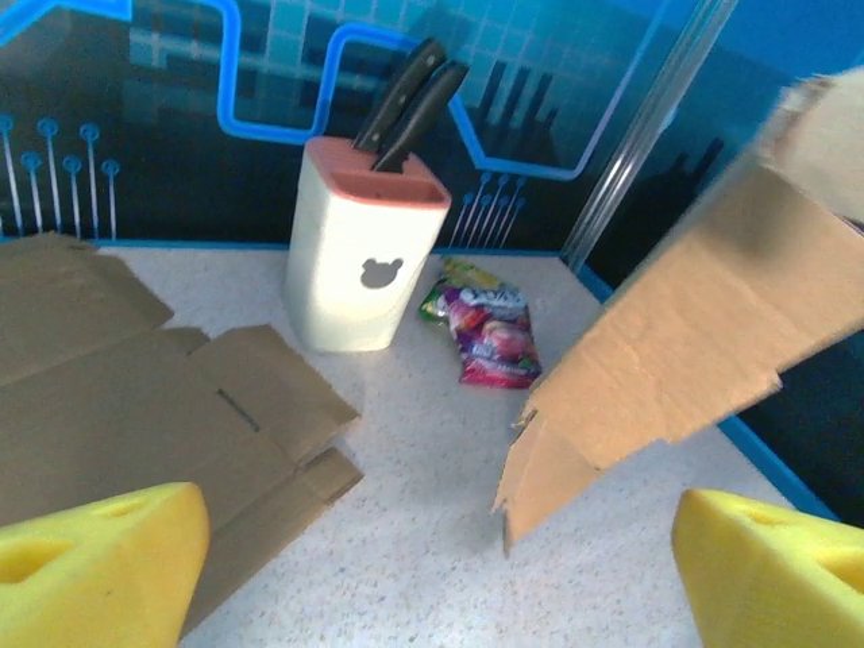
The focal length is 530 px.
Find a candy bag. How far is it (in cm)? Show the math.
Location: (490, 323)
Opposite edges: (483, 289), (502, 386)
Span in pixels = sqrt((502 - 483)**2 + (386 - 289)**2) = 99 px
Actual span ~ 13.1 cm
Depth = focal length * actual span / span in pixels = 530 * 13.1 / 99 = 70.1 cm
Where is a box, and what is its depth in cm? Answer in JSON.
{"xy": [118, 405], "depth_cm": 45.7}
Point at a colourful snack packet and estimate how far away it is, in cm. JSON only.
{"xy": [461, 273], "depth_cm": 75.2}
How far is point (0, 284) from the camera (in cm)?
50.4
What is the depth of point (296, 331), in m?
0.605
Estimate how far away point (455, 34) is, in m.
0.665
